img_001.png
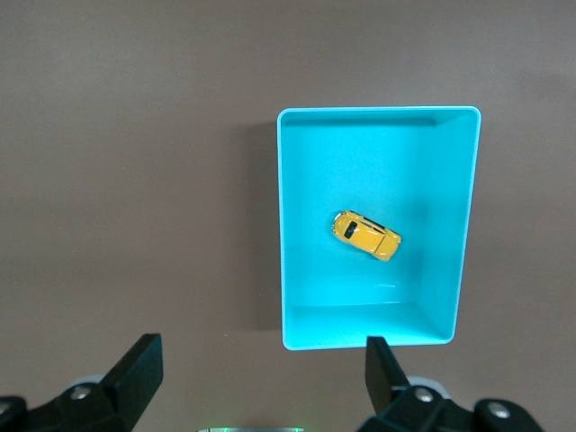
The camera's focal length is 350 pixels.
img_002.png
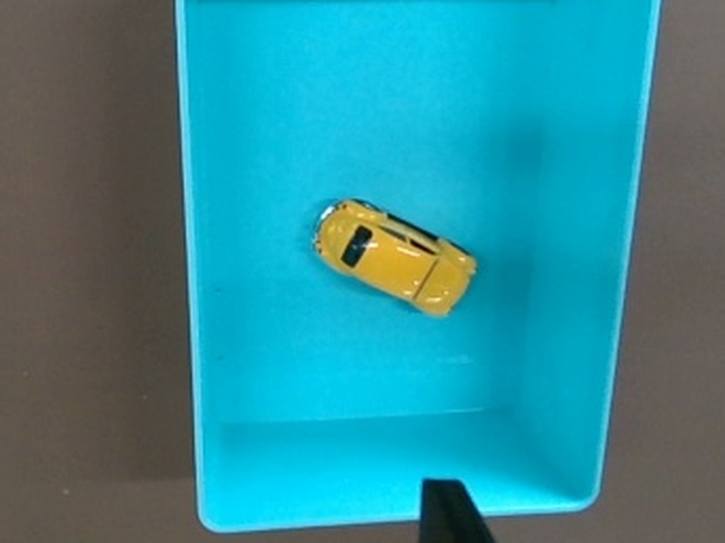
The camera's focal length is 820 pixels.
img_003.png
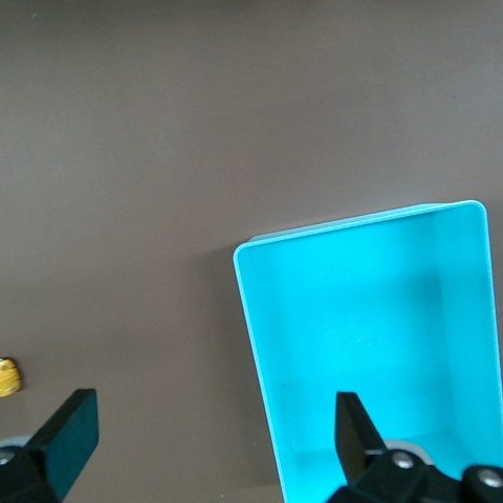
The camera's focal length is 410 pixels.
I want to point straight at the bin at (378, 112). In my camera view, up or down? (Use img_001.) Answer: Up.
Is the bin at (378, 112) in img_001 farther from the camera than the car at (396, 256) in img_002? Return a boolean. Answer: False
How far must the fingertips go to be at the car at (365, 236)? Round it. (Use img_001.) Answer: 15 inches.
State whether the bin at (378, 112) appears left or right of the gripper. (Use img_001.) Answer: Right.
